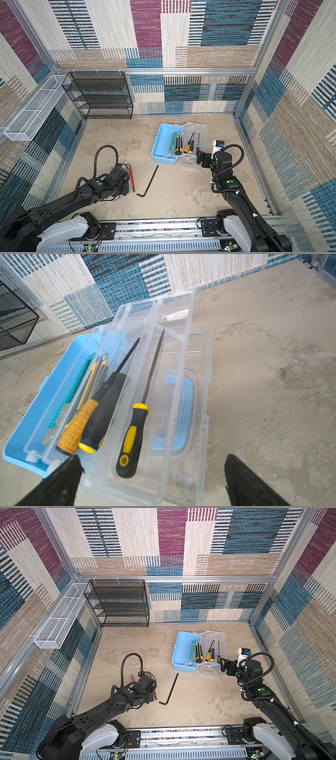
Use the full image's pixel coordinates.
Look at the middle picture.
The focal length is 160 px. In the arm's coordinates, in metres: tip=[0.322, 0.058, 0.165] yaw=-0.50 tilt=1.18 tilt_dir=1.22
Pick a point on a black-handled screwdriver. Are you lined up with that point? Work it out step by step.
Black-handled screwdriver: at (101, 415)
Going straight down, the gripper lands at: (191, 492)
Offset right in the picture ≈ -0.058 m
Offset up in the picture ≈ 0.049 m
Picture right, in the arm's axes = (cos(yaw), sin(yaw)) = (cos(-0.50), sin(-0.50)) = (0.878, -0.479)
Picture up, in the arm's axes = (-sin(yaw), cos(yaw)) = (0.479, 0.878)
Move = offset right · picture right + offset up · picture up = -0.058 · (0.878, -0.479) + 0.049 · (0.479, 0.878) = (-0.027, 0.071) m
Target = tip + move = (0.322, 0.058) + (-0.027, 0.071) = (0.295, 0.129) m
Distance to move = √((-0.027)² + 0.071²) = 0.076 m
Lined up (within 0.02 m)? 0.076 ≥ 0.02, so no
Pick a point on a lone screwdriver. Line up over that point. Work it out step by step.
Lone screwdriver: at (133, 439)
Going straight down, the gripper lands at: (191, 492)
Offset right in the picture ≈ -0.026 m
Offset up in the picture ≈ 0.027 m
Picture right, in the arm's axes = (cos(yaw), sin(yaw)) = (cos(-0.50), sin(-0.50)) = (0.878, -0.479)
Picture up, in the arm's axes = (-sin(yaw), cos(yaw)) = (0.479, 0.878)
Move = offset right · picture right + offset up · picture up = -0.026 · (0.878, -0.479) + 0.027 · (0.479, 0.878) = (-0.010, 0.036) m
Target = tip + move = (0.322, 0.058) + (-0.010, 0.036) = (0.312, 0.094) m
Distance to move = √((-0.010)² + 0.036²) = 0.037 m
Lined up before the move (within 0.02 m)? 0.037 ≥ 0.02, so no
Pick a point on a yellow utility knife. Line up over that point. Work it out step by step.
Yellow utility knife: at (91, 376)
Going straight down, the gripper lands at: (191, 492)
Offset right in the picture ≈ -0.124 m
Offset up in the picture ≈ 0.143 m
Picture right, in the arm's axes = (cos(yaw), sin(yaw)) = (cos(-0.50), sin(-0.50)) = (0.878, -0.479)
Picture up, in the arm's axes = (-sin(yaw), cos(yaw)) = (0.479, 0.878)
Move = offset right · picture right + offset up · picture up = -0.124 · (0.878, -0.479) + 0.143 · (0.479, 0.878) = (-0.040, 0.185) m
Target = tip + move = (0.322, 0.058) + (-0.040, 0.185) = (0.282, 0.243) m
Distance to move = √((-0.040)² + 0.185²) = 0.189 m
Lined up before the move (within 0.02 m)? 0.189 ≥ 0.02, so no
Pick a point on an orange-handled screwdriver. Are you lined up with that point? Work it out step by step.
Orange-handled screwdriver: at (77, 429)
Going straight down, the gripper lands at: (191, 492)
Offset right in the picture ≈ -0.087 m
Offset up in the picture ≈ 0.041 m
Picture right, in the arm's axes = (cos(yaw), sin(yaw)) = (cos(-0.50), sin(-0.50)) = (0.878, -0.479)
Picture up, in the arm's axes = (-sin(yaw), cos(yaw)) = (0.479, 0.878)
Move = offset right · picture right + offset up · picture up = -0.087 · (0.878, -0.479) + 0.041 · (0.479, 0.878) = (-0.057, 0.078) m
Target = tip + move = (0.322, 0.058) + (-0.057, 0.078) = (0.265, 0.136) m
Distance to move = √((-0.057)² + 0.078²) = 0.097 m
Lined up (within 0.02 m)? 0.097 ≥ 0.02, so no
